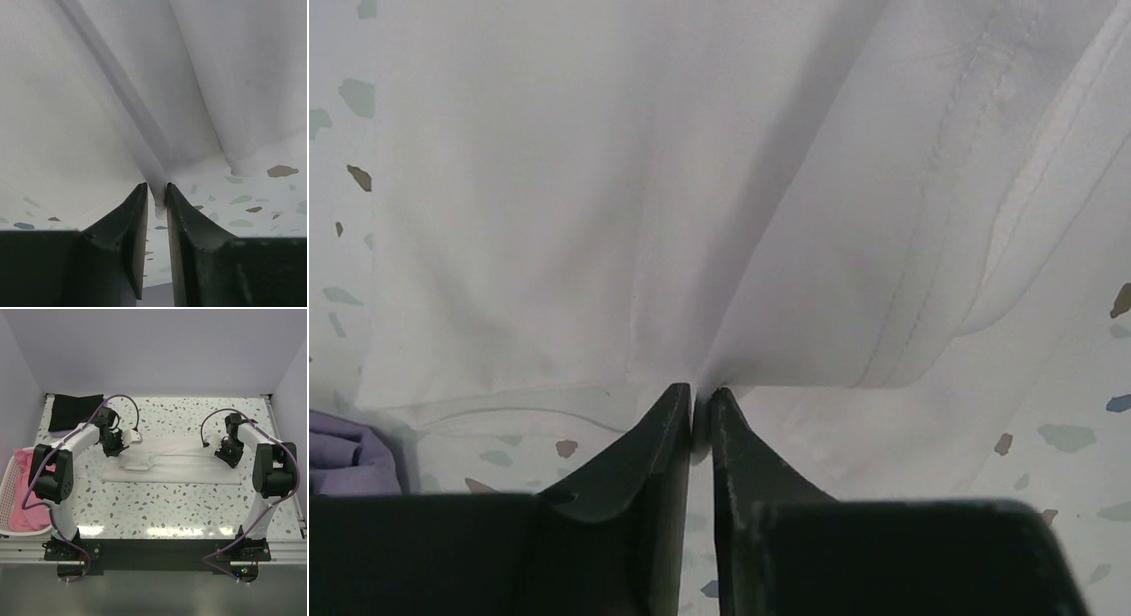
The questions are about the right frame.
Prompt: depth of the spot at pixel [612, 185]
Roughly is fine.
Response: Roughly 165 millimeters.

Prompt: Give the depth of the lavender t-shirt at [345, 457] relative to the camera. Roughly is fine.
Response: Its depth is about 203 millimeters.

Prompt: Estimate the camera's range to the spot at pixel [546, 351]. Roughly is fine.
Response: Maybe 193 millimeters.

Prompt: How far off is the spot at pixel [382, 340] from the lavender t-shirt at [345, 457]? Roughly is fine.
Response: ~53 millimeters

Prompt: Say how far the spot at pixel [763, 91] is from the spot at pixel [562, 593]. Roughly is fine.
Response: Around 141 millimeters.

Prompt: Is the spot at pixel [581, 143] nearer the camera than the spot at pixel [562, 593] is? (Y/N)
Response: N.

